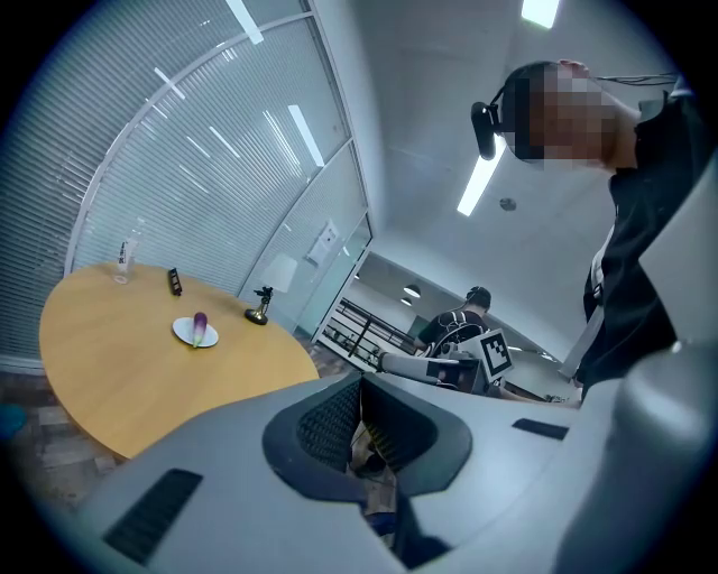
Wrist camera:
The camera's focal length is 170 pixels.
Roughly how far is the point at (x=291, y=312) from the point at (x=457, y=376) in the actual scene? 2.04 metres
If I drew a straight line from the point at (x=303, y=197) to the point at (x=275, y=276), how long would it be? 0.84 metres
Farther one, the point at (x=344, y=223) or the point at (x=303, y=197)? the point at (x=344, y=223)
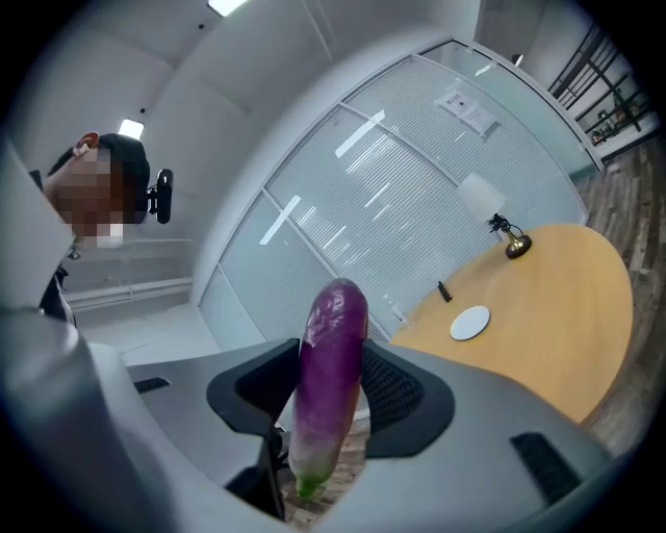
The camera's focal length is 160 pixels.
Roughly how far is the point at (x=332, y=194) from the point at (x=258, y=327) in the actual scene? 1.55 metres
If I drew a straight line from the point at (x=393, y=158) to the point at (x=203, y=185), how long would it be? 2.47 metres
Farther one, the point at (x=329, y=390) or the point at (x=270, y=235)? the point at (x=270, y=235)
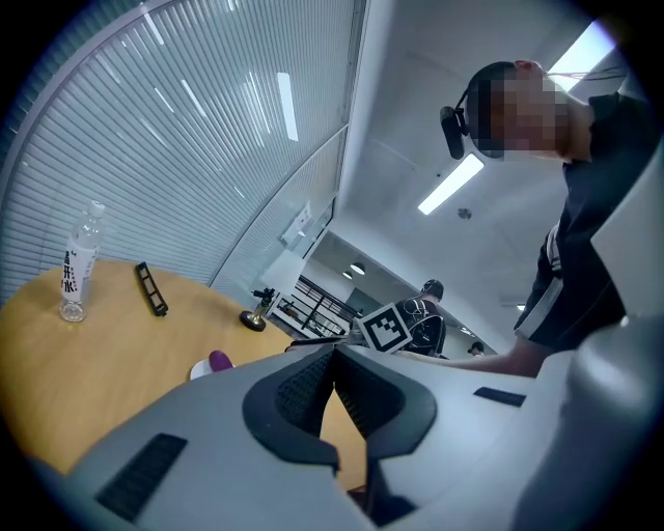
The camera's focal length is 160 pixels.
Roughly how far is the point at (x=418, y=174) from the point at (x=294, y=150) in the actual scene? 1.95 metres
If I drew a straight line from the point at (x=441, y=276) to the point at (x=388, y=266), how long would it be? 1.47 metres
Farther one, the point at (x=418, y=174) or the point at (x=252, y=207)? the point at (x=418, y=174)
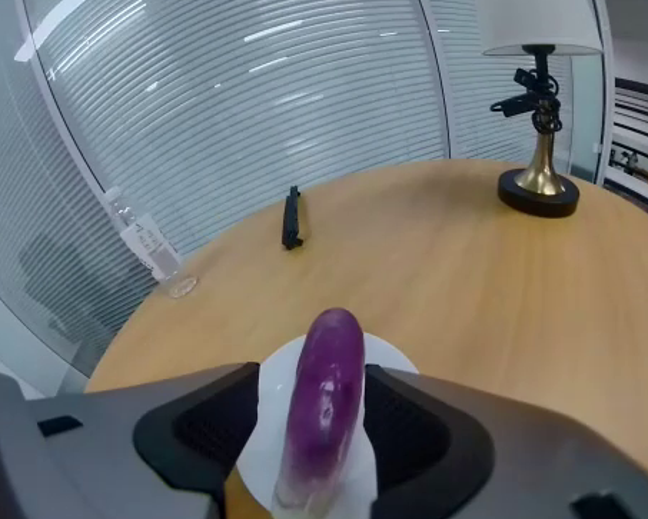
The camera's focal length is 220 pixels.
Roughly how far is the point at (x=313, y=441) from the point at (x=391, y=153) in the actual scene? 0.74 metres
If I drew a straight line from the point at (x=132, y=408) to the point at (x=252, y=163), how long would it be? 0.62 metres
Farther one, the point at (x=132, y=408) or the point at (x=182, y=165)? the point at (x=182, y=165)
